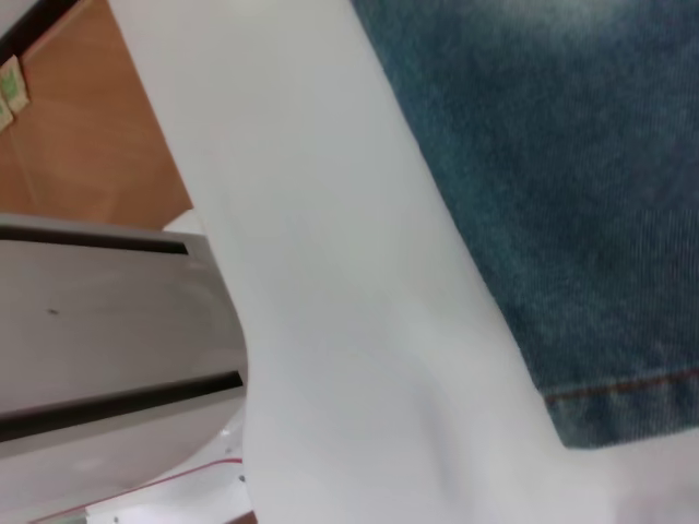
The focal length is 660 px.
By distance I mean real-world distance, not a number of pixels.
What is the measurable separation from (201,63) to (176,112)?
0.073 ft

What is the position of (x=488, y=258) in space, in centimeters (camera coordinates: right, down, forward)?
(4.3, -0.2, 21.5)

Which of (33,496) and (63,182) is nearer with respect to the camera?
(33,496)

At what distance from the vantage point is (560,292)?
205 mm

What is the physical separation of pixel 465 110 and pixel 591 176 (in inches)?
1.81

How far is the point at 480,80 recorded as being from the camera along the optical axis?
0.716 ft

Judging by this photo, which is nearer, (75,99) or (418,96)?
(418,96)

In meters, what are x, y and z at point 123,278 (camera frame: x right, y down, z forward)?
(-0.203, 0.013, 0.581)

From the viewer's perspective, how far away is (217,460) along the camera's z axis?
2.450ft

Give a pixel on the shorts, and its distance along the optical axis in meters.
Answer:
(612,404), 0.197 meters

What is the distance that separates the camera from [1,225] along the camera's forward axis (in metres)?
0.501

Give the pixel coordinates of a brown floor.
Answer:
(87,142)

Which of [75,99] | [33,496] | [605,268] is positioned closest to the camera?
[605,268]

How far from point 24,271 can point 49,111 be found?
0.980 meters

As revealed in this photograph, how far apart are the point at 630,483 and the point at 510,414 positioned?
0.039 m

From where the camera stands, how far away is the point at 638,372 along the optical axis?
19.5cm

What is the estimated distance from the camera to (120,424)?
501 millimetres

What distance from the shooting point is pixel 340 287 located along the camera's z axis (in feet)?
0.779

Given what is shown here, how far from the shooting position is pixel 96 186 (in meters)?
1.284
